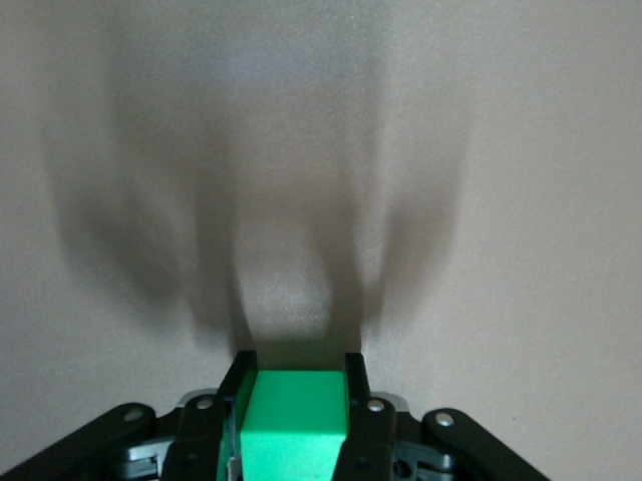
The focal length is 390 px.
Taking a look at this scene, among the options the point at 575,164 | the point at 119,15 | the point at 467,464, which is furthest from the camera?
the point at 575,164

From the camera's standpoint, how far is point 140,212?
139 mm

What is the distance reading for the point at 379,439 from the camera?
0.094m

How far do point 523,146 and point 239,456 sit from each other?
143 mm

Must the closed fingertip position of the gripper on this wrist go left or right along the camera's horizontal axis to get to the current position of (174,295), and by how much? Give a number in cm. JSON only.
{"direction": "left", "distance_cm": 4.8}

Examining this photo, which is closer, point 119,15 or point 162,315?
point 119,15

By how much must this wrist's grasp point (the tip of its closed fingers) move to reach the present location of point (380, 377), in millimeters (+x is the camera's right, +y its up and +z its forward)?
(34, 6, 1)

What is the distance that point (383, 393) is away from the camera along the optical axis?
0.164 m

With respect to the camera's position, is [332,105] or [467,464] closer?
[467,464]

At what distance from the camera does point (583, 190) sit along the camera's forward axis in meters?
0.142

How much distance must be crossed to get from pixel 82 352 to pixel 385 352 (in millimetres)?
123

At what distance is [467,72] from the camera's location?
0.127m

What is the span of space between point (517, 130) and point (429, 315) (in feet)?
0.249

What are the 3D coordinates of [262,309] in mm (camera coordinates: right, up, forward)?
(-24, -25, 153)

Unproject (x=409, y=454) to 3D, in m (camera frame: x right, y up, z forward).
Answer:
(0.024, -0.058, 0.106)

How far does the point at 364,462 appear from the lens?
0.086 metres

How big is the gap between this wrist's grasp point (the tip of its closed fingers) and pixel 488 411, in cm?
8.5

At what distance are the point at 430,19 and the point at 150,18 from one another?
0.087 meters

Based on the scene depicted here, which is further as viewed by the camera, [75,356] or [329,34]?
[75,356]

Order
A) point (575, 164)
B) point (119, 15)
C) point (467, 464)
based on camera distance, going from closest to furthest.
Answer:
point (467, 464), point (119, 15), point (575, 164)

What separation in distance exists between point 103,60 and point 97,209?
0.050m

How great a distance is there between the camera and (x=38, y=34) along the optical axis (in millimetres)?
119

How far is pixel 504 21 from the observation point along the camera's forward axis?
0.123 metres

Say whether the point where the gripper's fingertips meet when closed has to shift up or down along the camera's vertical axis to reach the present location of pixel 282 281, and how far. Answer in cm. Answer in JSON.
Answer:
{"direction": "up", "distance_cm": 4.8}

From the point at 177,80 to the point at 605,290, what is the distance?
0.179 metres

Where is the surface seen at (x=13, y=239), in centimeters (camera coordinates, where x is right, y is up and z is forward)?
(-11.2, 0.2, 13.9)

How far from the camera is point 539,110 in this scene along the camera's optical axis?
5.19 inches
